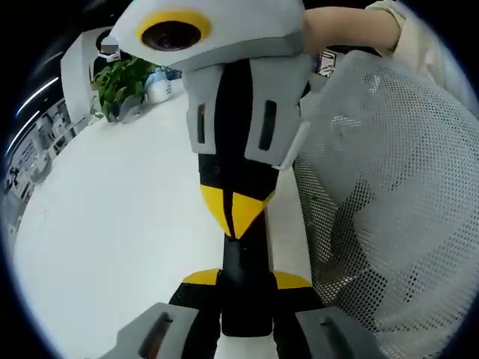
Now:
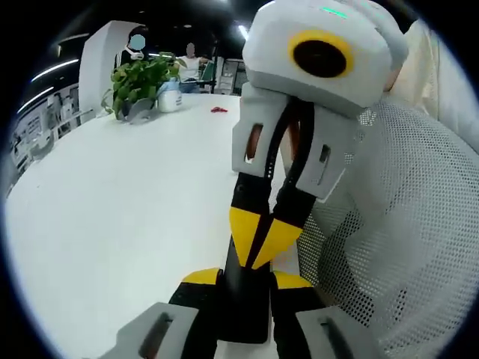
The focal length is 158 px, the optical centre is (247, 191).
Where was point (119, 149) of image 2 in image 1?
[115, 151]
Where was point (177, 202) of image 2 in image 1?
[178, 195]
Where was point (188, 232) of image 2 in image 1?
[191, 225]
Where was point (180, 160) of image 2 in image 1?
[176, 150]
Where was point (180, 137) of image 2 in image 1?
[174, 126]
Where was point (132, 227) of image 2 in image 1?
[138, 229]
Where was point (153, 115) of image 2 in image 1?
[145, 109]
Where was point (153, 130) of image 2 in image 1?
[146, 124]
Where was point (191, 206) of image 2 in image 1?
[192, 197]
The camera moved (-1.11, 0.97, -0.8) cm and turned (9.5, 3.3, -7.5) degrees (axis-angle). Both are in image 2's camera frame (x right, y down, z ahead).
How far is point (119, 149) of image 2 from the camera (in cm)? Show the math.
Match in image 1: (115, 151)
Lens distortion: too large to triangulate
Estimated depth ≈ 27.5 cm
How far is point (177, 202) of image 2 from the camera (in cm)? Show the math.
Match in image 1: (178, 195)
Lens distortion: too large to triangulate
Estimated depth ≈ 18.9 cm
